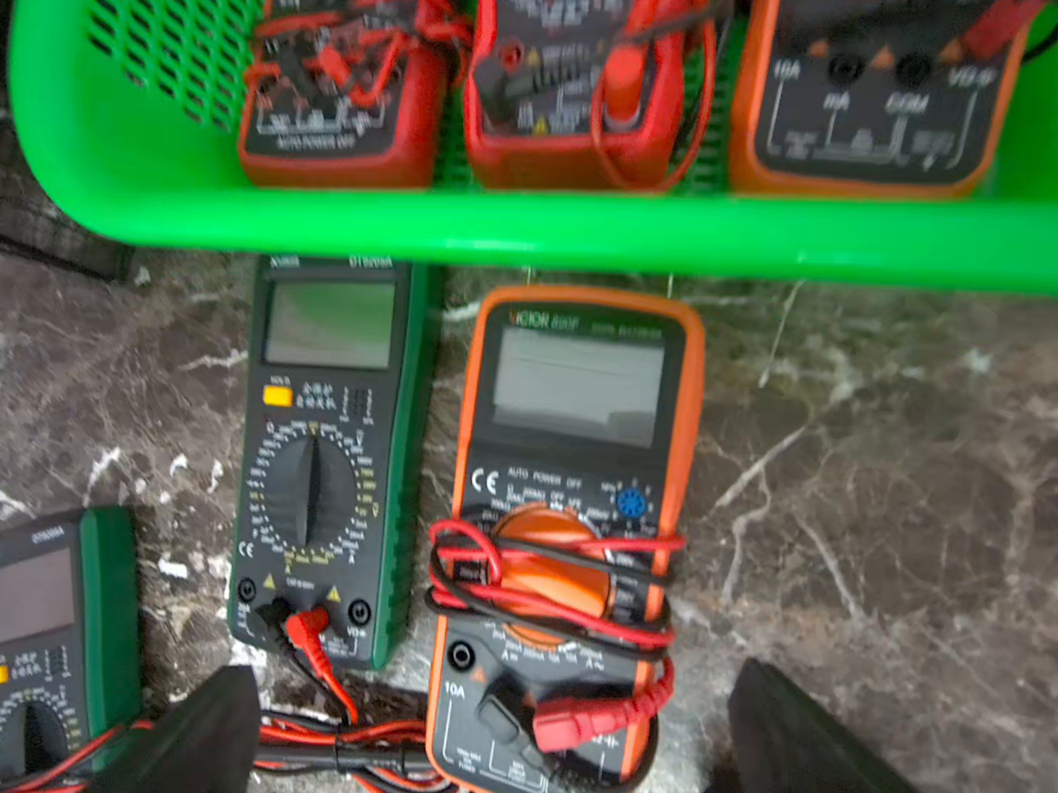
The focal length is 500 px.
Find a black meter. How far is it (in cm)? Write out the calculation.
Pixel: (345, 317)
Endpoints: (244, 449), (417, 467)
Size in the image = √((417 − 244)² + (467 − 449)²) = 174 px
Actual size ≈ 8.0 cm
Depth = focal length × actual size / size in the image = 500 × 8.0 / 174 = 23.0 cm
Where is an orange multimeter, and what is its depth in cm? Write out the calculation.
Pixel: (550, 682)
Endpoints: (435, 544), (668, 567)
Size in the image = √((668 − 435)² + (567 − 544)²) = 234 px
Actual size ≈ 7.9 cm
Depth = focal length × actual size / size in the image = 500 × 7.9 / 234 = 16.9 cm
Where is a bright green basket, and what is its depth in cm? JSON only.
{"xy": [111, 21], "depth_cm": 18.3}
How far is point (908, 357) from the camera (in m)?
0.184
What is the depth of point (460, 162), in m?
0.216
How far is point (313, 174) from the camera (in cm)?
20.6
